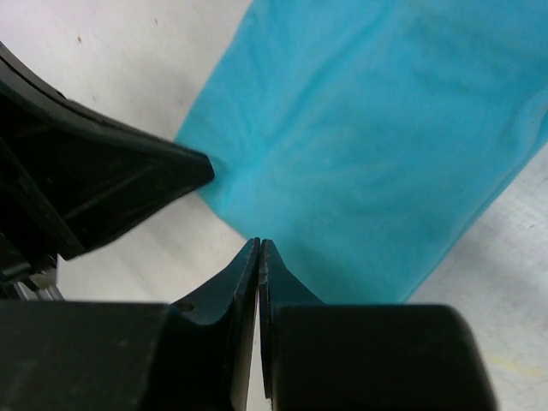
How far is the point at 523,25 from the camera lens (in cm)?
14.7

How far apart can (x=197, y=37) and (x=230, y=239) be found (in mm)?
156

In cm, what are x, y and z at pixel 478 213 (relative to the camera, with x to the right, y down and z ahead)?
(9.9, 0.1, 16.1)

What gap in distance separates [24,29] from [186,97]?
27.2 cm

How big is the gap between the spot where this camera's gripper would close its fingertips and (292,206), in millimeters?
55

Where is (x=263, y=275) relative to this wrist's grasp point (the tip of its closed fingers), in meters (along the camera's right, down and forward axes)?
(0.003, 0.004, -0.045)

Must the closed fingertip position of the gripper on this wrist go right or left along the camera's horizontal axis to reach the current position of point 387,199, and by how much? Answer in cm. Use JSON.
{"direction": "right", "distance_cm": 6.4}

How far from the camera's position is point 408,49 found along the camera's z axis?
169 millimetres

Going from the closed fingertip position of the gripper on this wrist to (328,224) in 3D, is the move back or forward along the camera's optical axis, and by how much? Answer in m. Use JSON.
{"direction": "forward", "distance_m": 0.036}

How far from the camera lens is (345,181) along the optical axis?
18.3cm

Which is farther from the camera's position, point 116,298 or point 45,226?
point 116,298

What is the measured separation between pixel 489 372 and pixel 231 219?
0.541ft

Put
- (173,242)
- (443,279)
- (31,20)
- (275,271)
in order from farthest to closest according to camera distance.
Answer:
(31,20), (173,242), (443,279), (275,271)

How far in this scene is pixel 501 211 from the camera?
15.9cm

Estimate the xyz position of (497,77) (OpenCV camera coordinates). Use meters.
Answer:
(0.102, -0.061, 0.152)

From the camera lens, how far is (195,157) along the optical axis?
0.629 feet

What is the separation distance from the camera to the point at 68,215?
0.16 metres

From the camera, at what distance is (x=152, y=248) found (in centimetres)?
26.9

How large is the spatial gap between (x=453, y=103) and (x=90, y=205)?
0.19 meters

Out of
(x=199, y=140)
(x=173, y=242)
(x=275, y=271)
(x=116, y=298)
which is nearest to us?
(x=275, y=271)

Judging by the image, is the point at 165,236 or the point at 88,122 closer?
the point at 88,122

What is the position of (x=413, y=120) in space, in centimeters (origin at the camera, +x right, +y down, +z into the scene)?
(7.0, -4.6, 16.9)

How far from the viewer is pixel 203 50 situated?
250mm

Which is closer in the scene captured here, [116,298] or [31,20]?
[116,298]

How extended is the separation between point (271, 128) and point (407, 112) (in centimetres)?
8.0

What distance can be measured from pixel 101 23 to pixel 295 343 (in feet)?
1.22

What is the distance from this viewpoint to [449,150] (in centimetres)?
16.1
